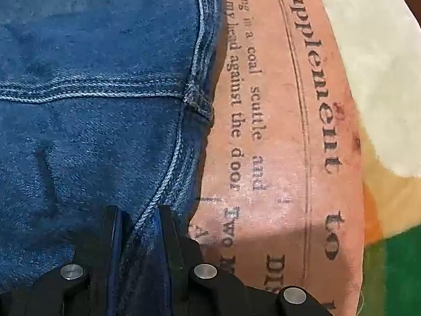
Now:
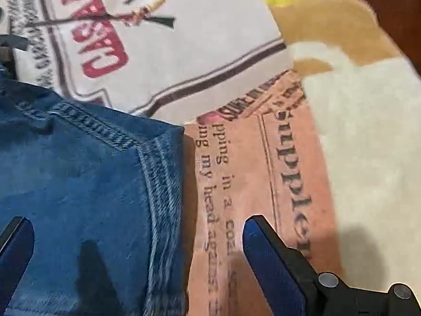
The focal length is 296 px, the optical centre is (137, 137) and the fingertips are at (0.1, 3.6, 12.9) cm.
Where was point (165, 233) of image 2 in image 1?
[210, 28]
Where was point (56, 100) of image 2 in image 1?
out of view
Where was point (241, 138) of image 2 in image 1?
out of view
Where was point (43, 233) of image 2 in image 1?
[83, 38]
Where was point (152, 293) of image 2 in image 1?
[194, 79]
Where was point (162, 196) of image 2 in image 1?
[209, 0]
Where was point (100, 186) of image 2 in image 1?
out of view
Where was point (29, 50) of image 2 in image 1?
out of view
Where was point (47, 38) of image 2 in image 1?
out of view
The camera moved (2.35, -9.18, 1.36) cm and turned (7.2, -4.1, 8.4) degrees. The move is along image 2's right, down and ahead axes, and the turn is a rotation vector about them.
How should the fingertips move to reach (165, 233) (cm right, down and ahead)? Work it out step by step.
In image 1: (210, 28)
Lens distortion: large, but it mostly cancels out here
With the camera's turn undone = (210, 28) rotated by (-7.2, 4.1, -8.4) degrees = (216, 56)
Shift in y = 56 - 233 = -177 px
Pixels from centre = 56 - 137 = -81 px
Depth = (focal length * move down - pixels from centre * move ahead) / shift = (296 * (-9.18) - (-81) * 1.36) / (-177) = (-2717.28 - (-110.16)) / (-177) = -2607.12 / (-177) = 14.7 cm
Right of the camera ~ 1.5 cm
Down from the camera ~ 5.0 cm
From the fingertips = (right, down, depth) - fingertips = (1.5, 5.0, 14.7) - (0.1, 3.6, 12.9) = (1.4, 1.4, 1.8) cm
Between the fingers? maybe
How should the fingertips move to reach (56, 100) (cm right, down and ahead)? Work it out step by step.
In image 1: out of view, so can't triangulate
Estimated depth ~ 21.7 cm
Right of the camera ~ -6.1 cm
Down from the camera ~ -2.8 cm
From the fingertips = (right, down, depth) - fingertips = (-6.1, -2.8, 21.7) - (0.1, 3.6, 12.9) = (-6.2, -6.4, 8.8) cm
Between the fingers? no
